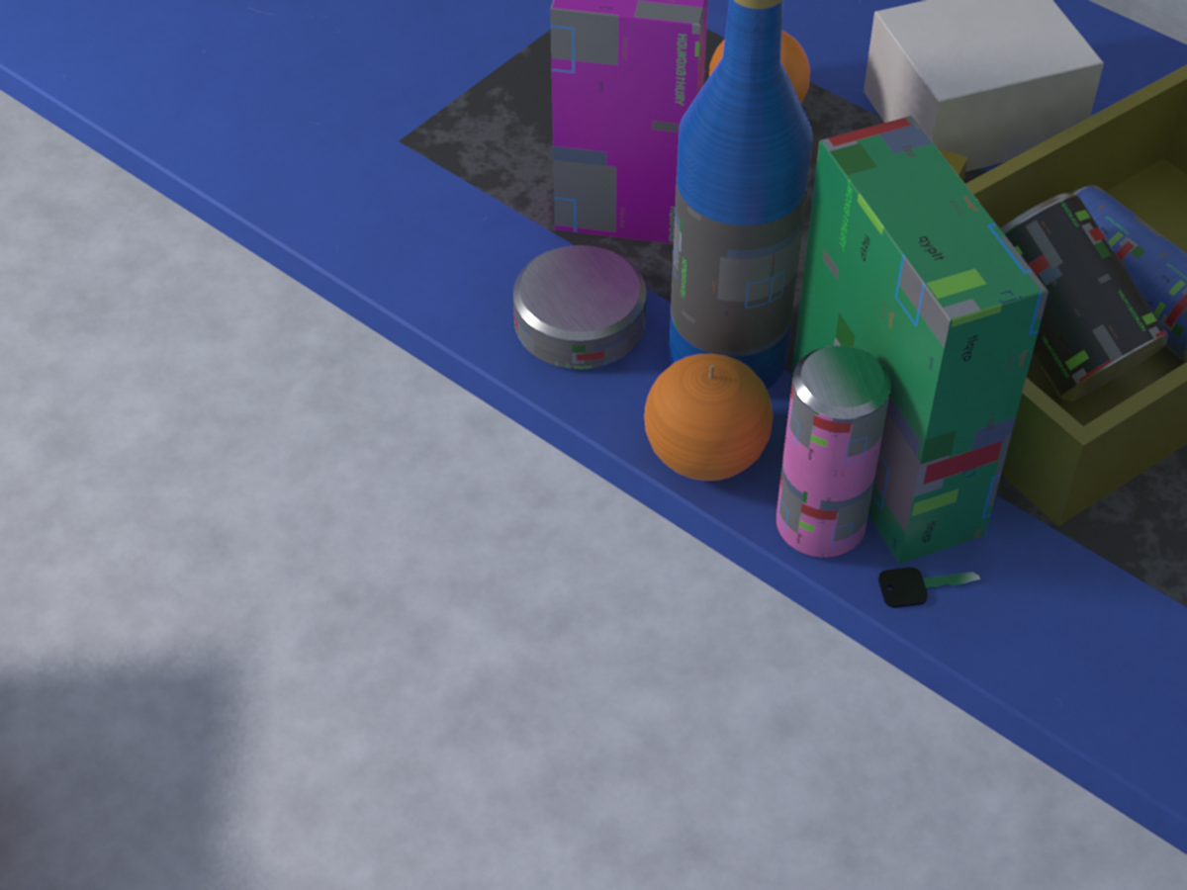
estimated depth of the can at (580,307): 1.21 m
far object the point at (53,443) vs the box at (924,321): The point at (53,443)
real distance the point at (778,390) to the box at (924,321): 0.23 m
the point at (982,442) distance from viewpoint: 1.06 m
